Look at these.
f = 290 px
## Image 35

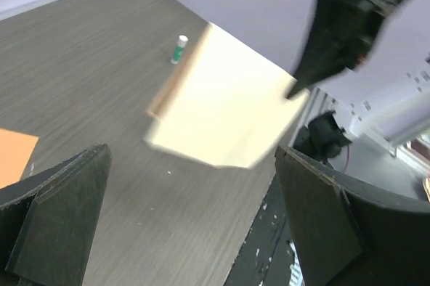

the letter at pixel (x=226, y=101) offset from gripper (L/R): right by 0.034m
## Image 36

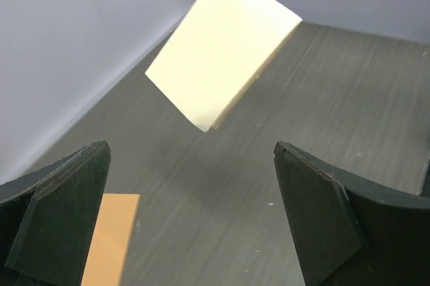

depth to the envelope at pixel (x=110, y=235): 0.504m
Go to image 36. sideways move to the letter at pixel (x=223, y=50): right by 0.026m
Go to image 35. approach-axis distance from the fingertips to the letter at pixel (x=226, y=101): 0.115m
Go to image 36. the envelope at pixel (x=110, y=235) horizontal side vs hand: left
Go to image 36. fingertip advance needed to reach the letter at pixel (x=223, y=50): 0.121m
